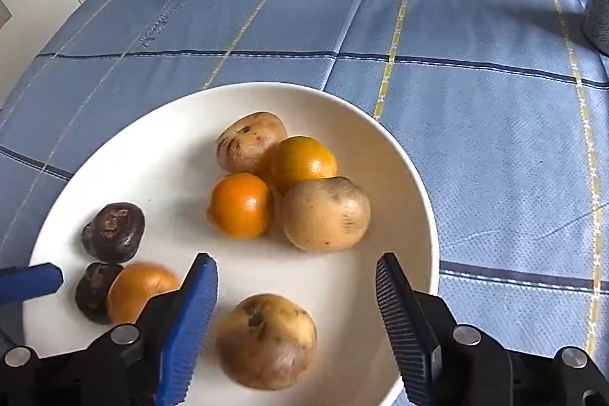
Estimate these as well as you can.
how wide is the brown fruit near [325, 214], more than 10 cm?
no
